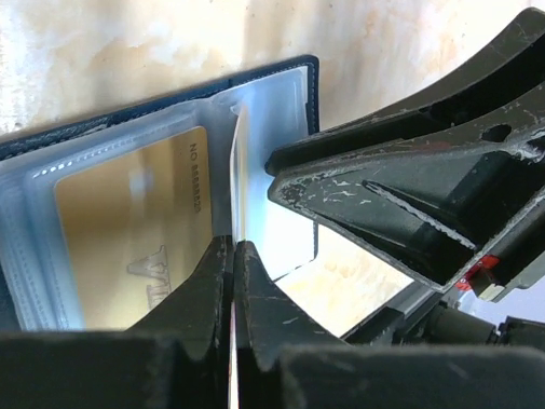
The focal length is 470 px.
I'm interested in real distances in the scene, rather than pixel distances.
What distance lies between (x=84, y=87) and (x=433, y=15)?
256 millimetres

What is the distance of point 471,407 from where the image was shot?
0.103 feet

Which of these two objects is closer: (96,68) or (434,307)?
(96,68)

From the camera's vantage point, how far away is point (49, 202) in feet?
0.399

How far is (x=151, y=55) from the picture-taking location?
137 mm

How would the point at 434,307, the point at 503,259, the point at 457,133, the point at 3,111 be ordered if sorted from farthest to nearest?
1. the point at 434,307
2. the point at 503,259
3. the point at 457,133
4. the point at 3,111

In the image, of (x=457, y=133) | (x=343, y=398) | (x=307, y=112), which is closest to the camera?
(x=343, y=398)

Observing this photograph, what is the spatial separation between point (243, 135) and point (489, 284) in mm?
110

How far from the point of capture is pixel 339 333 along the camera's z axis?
34.3cm

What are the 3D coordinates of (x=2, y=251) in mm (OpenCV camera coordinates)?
(-70, 12, 115)

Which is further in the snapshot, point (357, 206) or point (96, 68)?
point (357, 206)

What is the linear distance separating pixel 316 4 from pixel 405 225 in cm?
9.9

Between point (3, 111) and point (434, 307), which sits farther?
point (434, 307)

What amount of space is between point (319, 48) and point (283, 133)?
0.044 metres

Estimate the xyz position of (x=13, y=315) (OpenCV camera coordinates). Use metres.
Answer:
(-0.071, 0.030, 0.122)

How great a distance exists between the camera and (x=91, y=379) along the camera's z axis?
3.1 cm

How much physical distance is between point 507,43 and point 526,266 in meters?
0.086

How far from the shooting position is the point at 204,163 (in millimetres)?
167

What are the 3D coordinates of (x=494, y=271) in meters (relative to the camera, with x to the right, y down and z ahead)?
(0.086, 0.026, 0.189)

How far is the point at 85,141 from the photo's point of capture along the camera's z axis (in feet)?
0.412

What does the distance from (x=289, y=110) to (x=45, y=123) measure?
0.110 meters

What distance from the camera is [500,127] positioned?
0.532ft

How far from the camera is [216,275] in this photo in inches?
4.23
